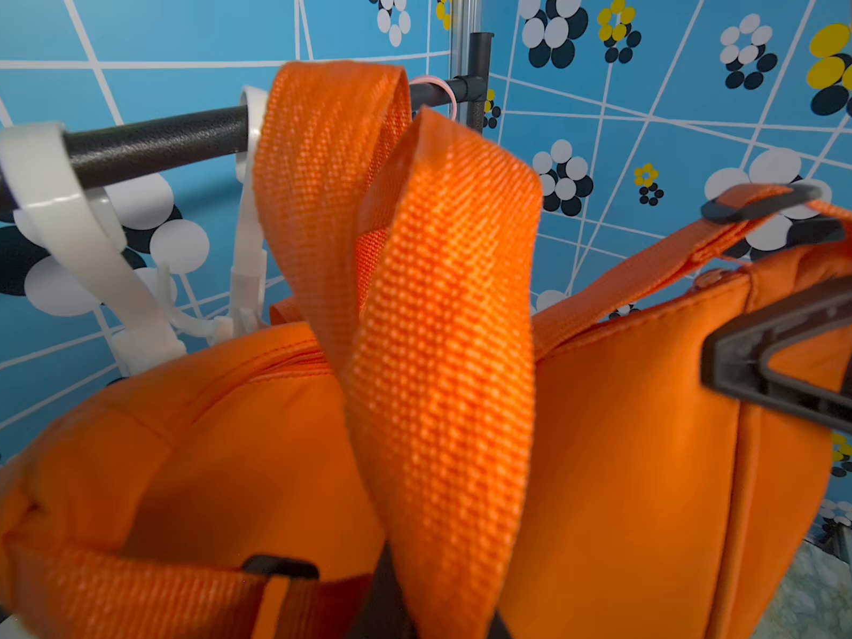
> If the orange webbing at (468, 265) should be pushed away from the cream plastic hook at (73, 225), do the fingers go on its left or right side in the camera image?
(A) left (B) right
(A) left
> For an observer opposite the camera and looking at it, does the cream plastic hook appear to the right of the orange webbing?
(A) yes (B) no
(A) yes
